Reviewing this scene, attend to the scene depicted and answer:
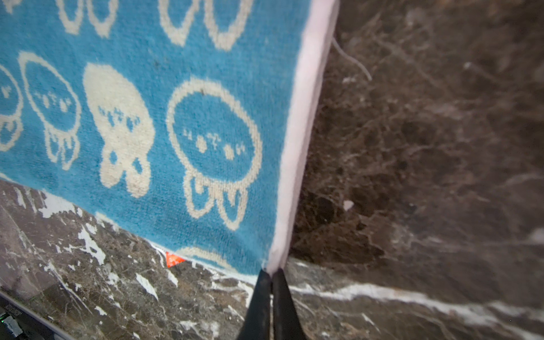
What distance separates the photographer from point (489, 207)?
7.1 cm

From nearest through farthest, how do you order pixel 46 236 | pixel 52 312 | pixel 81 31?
pixel 81 31 → pixel 46 236 → pixel 52 312

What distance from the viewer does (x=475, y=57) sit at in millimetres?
62

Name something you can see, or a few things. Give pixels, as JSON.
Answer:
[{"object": "small orange tag", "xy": [173, 261]}]

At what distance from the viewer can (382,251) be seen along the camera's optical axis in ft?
0.293

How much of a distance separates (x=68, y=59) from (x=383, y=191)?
0.563 feet

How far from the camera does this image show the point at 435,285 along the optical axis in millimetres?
85

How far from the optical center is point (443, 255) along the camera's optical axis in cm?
8.1

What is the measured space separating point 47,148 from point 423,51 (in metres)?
0.229

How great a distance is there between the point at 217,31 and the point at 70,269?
0.297 m

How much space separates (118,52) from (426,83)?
0.130 meters

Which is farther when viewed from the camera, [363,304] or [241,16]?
[363,304]

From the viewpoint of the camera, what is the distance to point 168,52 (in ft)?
0.259

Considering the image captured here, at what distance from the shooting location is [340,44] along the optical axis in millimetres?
73

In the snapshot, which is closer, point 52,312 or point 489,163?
point 489,163

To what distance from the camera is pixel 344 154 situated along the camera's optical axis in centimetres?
8.4

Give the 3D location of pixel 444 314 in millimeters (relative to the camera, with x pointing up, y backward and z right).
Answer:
(-62, -88, 80)

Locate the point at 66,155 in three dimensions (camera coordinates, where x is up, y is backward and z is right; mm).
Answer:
(10, -131, -141)
